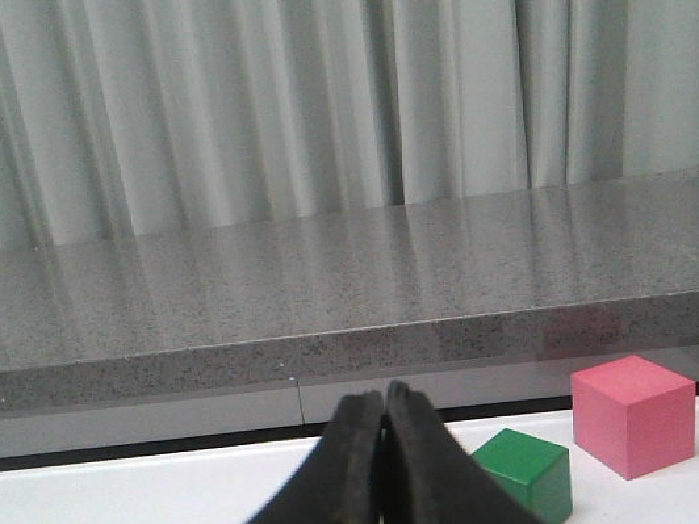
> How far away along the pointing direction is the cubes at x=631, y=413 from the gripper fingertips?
28.6 cm
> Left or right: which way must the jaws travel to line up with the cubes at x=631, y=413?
right
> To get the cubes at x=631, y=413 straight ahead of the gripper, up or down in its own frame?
down
